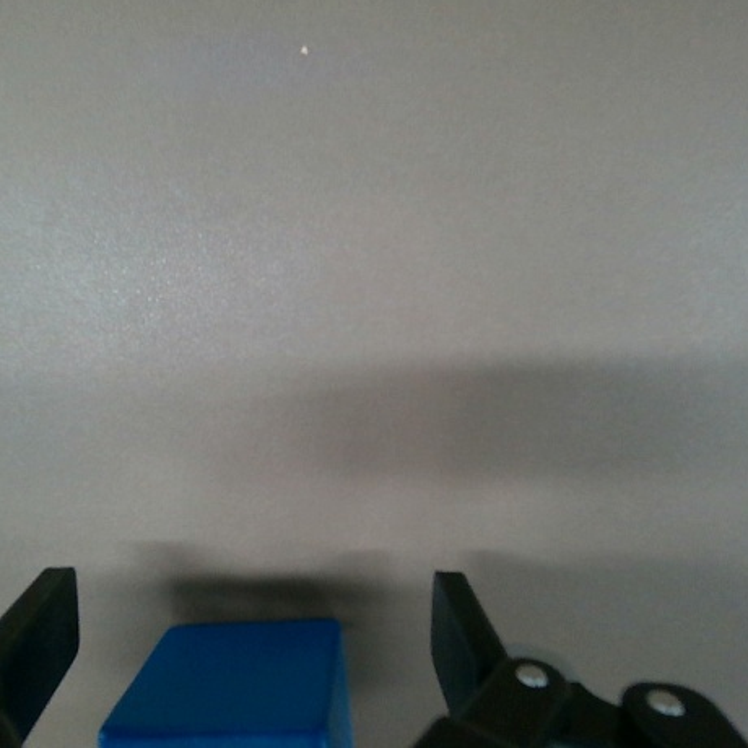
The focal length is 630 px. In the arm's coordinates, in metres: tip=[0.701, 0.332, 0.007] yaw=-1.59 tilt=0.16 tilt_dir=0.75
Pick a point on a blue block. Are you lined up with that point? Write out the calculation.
Blue block: at (218, 683)
Spot straight below the gripper: (267, 578)
Error right in the picture ≈ -0.006 m
Error up in the picture ≈ -0.013 m
Picture right, in the arm's axes = (cos(yaw), sin(yaw)) = (cos(-1.59), sin(-1.59)) = (-0.019, -1.000)
Picture up, in the arm's axes = (-sin(yaw), cos(yaw)) = (1.000, -0.019)
Move = error right * picture right + error up * picture up = -0.006 * (-0.019, -1.000) + (-0.013) * (1.000, -0.019) = (-0.013, 0.006) m
Target = tip + move = (0.701, 0.332) + (-0.013, 0.006) = (0.688, 0.338) m
Length of the move = sqrt((-0.013)^2 + 0.006^2) = 0.014 m
Lined up (within 0.02 m)? 0.014 < 0.02, so yes
